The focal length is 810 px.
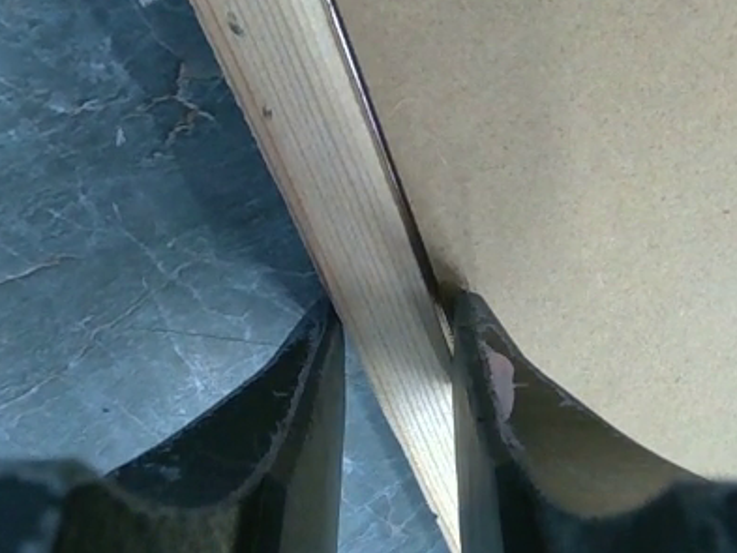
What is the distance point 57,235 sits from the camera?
0.424 ft

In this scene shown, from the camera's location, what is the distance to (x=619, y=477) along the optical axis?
0.071 m

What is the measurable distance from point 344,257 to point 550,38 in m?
0.048

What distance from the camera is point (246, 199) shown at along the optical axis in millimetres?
135

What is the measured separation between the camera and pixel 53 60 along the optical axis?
11.4 cm

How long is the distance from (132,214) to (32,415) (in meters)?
0.044

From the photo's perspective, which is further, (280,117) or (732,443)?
(732,443)

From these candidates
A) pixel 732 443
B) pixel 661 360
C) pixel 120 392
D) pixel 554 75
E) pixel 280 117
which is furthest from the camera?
pixel 732 443

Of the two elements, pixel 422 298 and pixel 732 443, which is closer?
pixel 422 298

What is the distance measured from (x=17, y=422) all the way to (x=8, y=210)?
0.143 feet

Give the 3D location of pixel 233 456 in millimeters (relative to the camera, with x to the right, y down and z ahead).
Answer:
(-13, 17, 79)

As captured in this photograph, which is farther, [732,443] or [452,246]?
[732,443]

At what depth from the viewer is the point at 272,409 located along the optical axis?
0.093m

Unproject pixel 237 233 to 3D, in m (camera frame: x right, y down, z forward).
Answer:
(-0.022, -0.008, 0.138)

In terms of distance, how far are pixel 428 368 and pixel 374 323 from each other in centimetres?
2.2

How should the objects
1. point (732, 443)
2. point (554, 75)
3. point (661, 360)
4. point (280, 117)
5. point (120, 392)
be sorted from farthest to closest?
point (732, 443), point (661, 360), point (120, 392), point (554, 75), point (280, 117)

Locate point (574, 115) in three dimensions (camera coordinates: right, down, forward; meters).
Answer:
(0.035, -0.028, 0.136)

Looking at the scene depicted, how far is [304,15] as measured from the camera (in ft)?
0.331

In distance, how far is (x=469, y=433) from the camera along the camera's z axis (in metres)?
0.085

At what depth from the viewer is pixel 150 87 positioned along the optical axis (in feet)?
0.392

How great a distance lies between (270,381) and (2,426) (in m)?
0.072

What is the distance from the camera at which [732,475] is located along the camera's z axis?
0.213 metres
